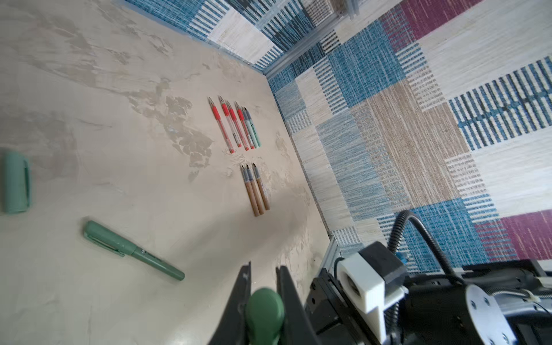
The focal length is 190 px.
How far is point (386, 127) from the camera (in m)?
0.688
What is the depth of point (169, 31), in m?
0.451
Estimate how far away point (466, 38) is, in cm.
55.9
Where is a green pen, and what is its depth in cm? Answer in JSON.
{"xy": [98, 234], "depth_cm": 22.0}
